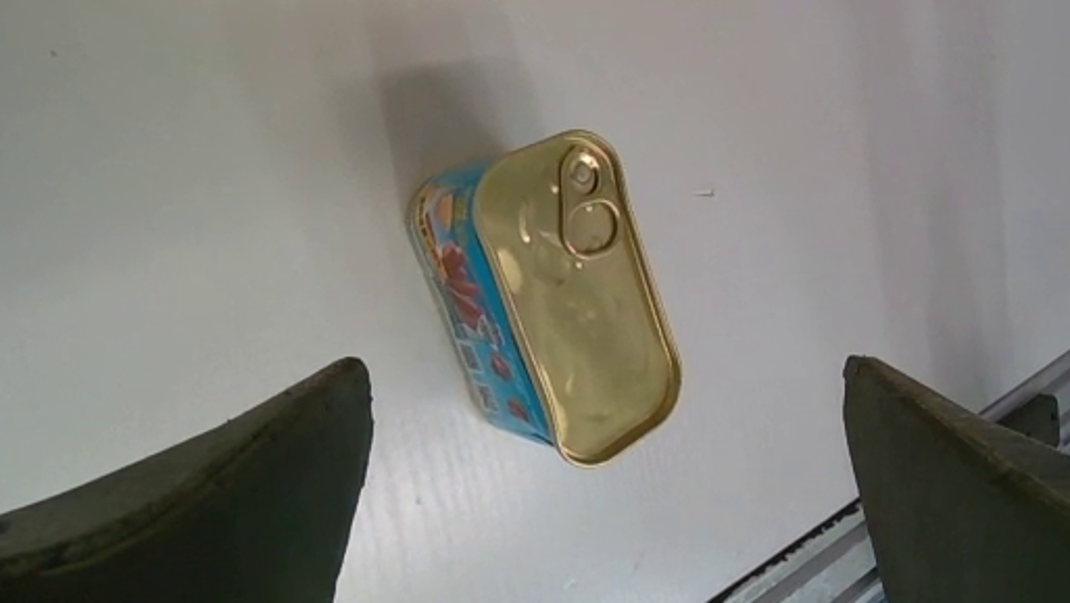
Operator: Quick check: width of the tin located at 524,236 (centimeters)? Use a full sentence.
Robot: The breadth of the tin located at 524,236 is about 6.8 cm.
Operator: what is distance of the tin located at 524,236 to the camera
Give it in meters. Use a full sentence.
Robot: Along the camera's viewing axis, the tin located at 524,236 is 0.238 m out.
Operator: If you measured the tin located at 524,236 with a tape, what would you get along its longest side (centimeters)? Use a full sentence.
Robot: At full length, the tin located at 524,236 measures close to 9.8 cm.
